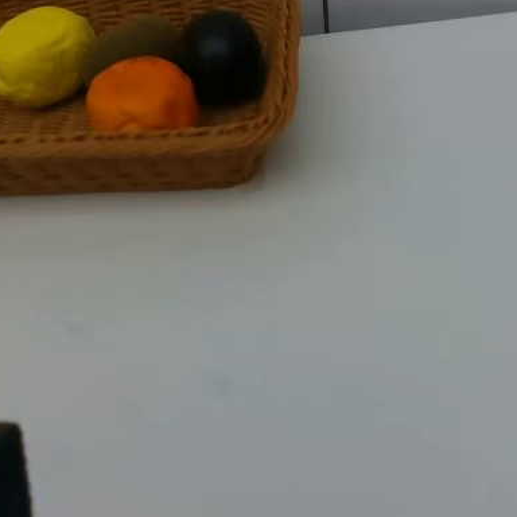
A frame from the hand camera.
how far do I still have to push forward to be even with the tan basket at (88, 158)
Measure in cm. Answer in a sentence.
Along the gripper's pointing direction, the tan basket at (88, 158) lies ahead of the fingertips by 38.4 centimeters.
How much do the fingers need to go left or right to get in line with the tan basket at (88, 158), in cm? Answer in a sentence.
The horizontal offset in the image from the tool tip to the tan basket at (88, 158) is 12.4 centimeters left.
